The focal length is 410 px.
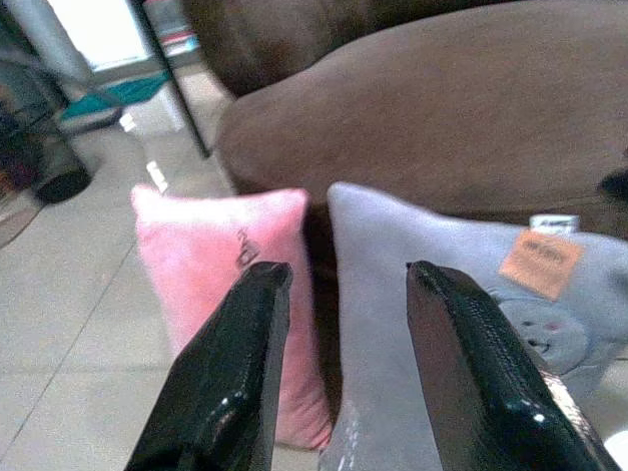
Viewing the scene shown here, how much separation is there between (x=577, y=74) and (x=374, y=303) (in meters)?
0.289

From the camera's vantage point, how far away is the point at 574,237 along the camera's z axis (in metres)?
0.301

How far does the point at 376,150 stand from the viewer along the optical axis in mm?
399

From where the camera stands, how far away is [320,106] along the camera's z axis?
478 millimetres

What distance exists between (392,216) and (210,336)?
0.290 meters

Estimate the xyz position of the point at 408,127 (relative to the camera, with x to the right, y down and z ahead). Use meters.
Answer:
(0.093, -0.105, 0.398)

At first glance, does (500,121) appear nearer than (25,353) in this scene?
Yes

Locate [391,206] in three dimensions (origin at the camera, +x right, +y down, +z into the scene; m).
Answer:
(0.067, -0.024, 0.349)

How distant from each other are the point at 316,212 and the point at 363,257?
0.095 meters

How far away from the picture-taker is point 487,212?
36.1cm

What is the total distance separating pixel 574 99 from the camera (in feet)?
1.177

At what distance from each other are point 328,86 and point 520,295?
333mm

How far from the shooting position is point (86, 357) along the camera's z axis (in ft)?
2.616

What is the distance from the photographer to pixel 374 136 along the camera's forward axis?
1.340 ft

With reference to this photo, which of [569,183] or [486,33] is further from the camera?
[486,33]

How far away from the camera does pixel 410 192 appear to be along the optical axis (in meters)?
0.374

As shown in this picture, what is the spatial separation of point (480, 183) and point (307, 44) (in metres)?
0.426

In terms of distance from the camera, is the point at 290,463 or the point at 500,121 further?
the point at 290,463

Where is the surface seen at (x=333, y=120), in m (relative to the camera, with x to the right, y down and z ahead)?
(0.021, -0.126, 0.449)

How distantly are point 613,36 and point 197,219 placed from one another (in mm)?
481

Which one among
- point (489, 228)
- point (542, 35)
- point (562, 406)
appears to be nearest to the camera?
point (562, 406)

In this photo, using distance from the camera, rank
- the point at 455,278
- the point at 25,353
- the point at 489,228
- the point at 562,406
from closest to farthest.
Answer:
the point at 562,406
the point at 455,278
the point at 489,228
the point at 25,353

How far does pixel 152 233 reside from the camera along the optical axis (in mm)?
483
